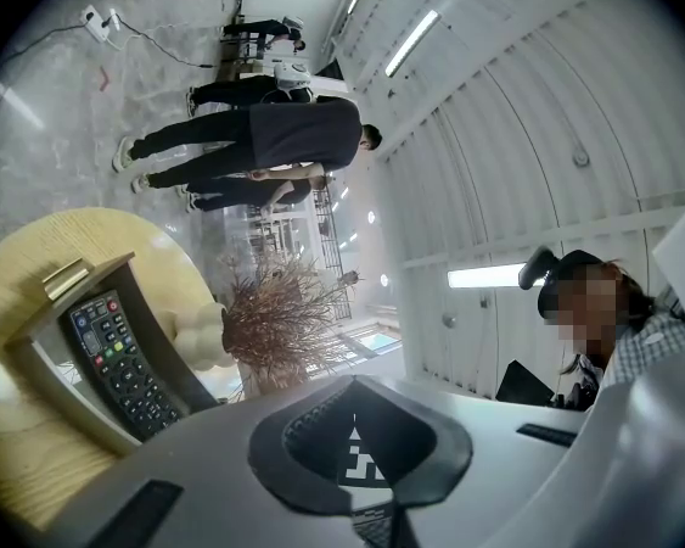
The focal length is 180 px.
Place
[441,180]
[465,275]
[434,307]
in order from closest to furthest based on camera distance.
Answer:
[465,275], [441,180], [434,307]

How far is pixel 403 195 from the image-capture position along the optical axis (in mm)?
2611

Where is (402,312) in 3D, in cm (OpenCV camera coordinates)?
(92.0, 59.1, 271.3)

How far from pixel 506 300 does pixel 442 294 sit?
863mm

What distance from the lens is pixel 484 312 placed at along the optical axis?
5.412 ft

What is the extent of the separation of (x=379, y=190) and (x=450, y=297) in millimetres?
1921

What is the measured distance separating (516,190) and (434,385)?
8.871ft

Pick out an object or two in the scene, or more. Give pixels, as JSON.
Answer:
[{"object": "remote", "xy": [116, 362]}, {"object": "container", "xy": [44, 365]}]

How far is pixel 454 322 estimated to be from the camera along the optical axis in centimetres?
168.0

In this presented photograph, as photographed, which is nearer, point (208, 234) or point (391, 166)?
point (208, 234)

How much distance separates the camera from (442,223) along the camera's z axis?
6.737 ft

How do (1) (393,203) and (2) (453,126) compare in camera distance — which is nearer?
(2) (453,126)

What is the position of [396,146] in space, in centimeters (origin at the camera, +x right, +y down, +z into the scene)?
(77.6, -193.0, 242.0)

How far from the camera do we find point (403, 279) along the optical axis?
272.8cm

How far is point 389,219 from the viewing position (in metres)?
2.76

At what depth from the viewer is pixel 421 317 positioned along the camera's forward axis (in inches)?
105.38

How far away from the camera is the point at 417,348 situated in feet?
8.97

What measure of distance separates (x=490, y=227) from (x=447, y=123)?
4.346 ft
